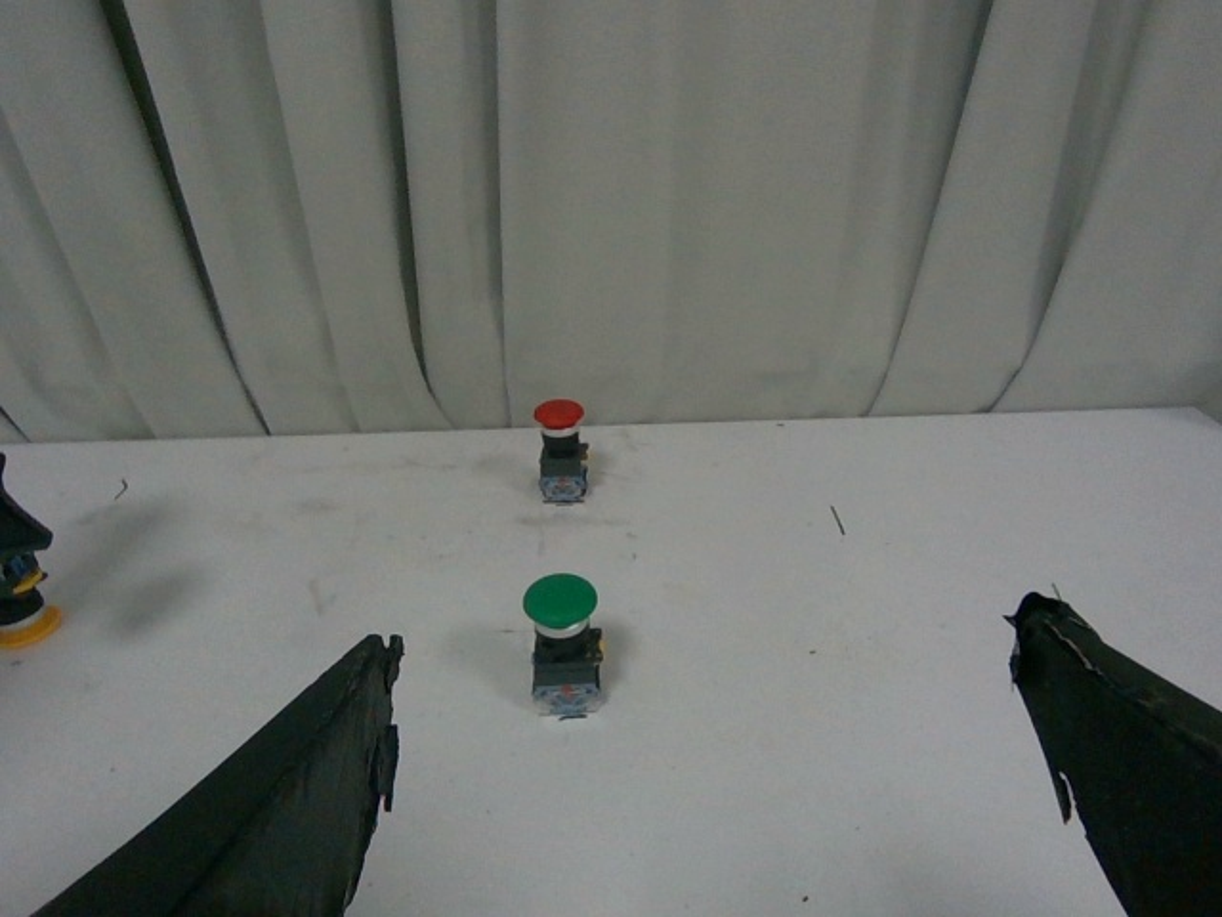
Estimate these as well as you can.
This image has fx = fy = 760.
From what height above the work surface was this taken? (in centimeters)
33.6 cm
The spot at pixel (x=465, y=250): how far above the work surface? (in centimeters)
17.6 cm
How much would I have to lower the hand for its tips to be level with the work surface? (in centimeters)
26.5 cm
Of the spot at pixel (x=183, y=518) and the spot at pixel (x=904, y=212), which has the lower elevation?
the spot at pixel (x=183, y=518)
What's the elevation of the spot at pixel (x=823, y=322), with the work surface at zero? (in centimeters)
10.4 cm
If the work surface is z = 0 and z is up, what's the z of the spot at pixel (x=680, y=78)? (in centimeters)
29.4 cm
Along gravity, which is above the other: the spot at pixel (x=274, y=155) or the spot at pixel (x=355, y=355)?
the spot at pixel (x=274, y=155)
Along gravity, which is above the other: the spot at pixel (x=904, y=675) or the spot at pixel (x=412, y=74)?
the spot at pixel (x=412, y=74)
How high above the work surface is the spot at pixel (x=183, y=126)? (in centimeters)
27.5 cm
